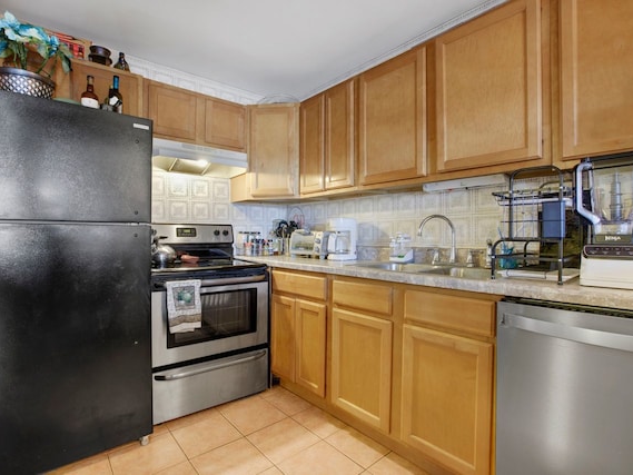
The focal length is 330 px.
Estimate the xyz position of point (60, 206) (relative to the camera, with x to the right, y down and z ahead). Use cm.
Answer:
(-116, -14, 150)

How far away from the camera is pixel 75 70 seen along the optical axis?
1924 mm

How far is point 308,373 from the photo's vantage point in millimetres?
2049

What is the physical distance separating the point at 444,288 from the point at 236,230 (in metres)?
1.99

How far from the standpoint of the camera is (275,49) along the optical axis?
2.26 meters

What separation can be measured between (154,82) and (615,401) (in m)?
2.80

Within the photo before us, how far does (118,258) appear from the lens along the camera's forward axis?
1.65m

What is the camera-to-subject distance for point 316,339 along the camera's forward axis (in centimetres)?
200

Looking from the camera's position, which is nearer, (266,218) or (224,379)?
(224,379)

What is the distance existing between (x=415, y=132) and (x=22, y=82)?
1.91 m

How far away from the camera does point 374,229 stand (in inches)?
98.7

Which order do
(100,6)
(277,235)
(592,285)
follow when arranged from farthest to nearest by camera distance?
(277,235) → (100,6) → (592,285)

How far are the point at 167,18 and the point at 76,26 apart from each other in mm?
587

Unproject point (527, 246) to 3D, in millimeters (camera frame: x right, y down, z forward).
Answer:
(1122, 47, 1749)

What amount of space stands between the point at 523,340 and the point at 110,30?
2745 millimetres

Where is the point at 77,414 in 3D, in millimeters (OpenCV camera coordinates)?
(-1118, 827, 1551)

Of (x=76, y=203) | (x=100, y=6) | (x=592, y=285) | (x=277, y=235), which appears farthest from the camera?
(x=277, y=235)

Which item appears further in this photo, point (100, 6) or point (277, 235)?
point (277, 235)

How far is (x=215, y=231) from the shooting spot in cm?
271

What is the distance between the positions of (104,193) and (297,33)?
1.48 meters

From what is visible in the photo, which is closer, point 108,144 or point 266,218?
point 108,144

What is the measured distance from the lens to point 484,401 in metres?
1.27

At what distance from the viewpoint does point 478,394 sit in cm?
128
